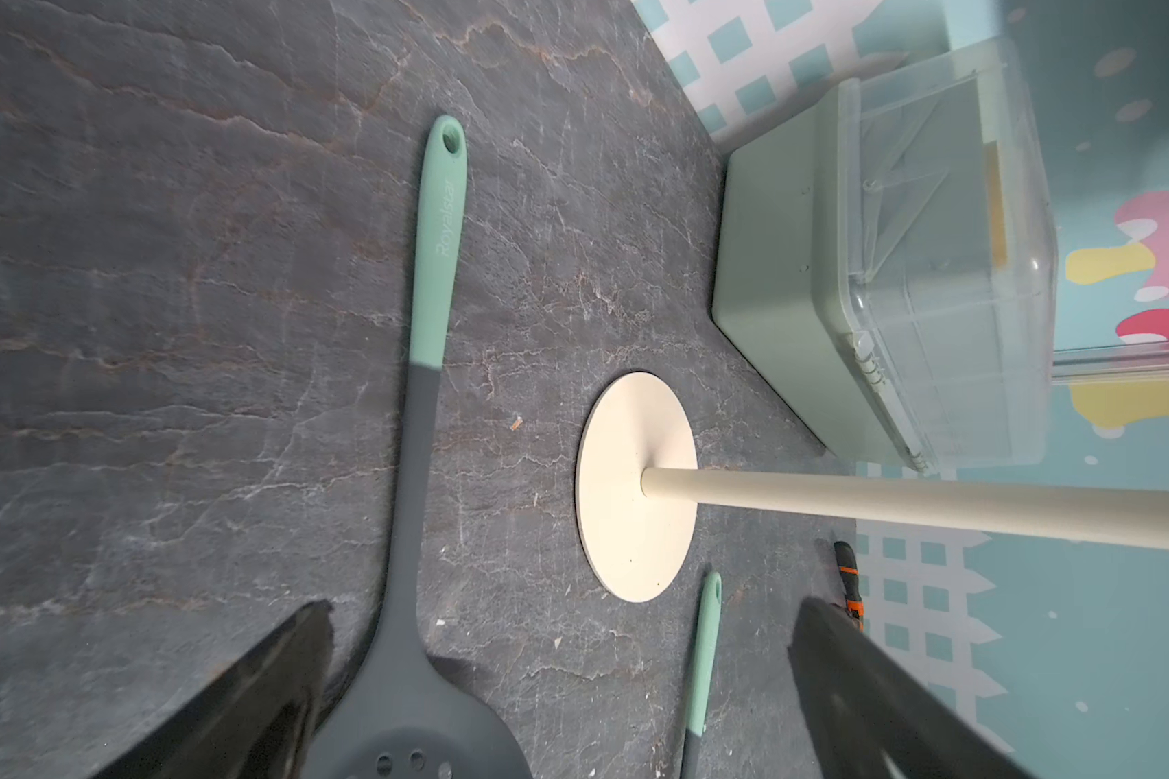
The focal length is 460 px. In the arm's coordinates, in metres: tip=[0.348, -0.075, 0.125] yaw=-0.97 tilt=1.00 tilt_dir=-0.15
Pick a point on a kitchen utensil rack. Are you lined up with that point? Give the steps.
Kitchen utensil rack: at (632, 483)
Going straight down, the gripper lands at: (341, 559)
Offset right in the image ≈ 0.181 m
Offset up in the image ≈ 0.022 m
Image right, in the arm's axes = (cos(yaw), sin(yaw)) = (cos(-0.97), sin(-0.97)) = (0.565, -0.825)
Image up, in the arm's axes = (-sin(yaw), cos(yaw)) = (0.825, 0.565)
Move = offset right · image right + offset up · image up = 0.181 · (0.565, -0.825) + 0.022 · (0.825, 0.565) = (0.120, -0.137) m
New position = tip + move = (0.348, -0.075) + (0.120, -0.137) = (0.468, -0.212) m
Distance to move = √(0.120² + (-0.137)²) = 0.182 m
Lined up (within 0.02 m)? 0.182 ≥ 0.02, so no
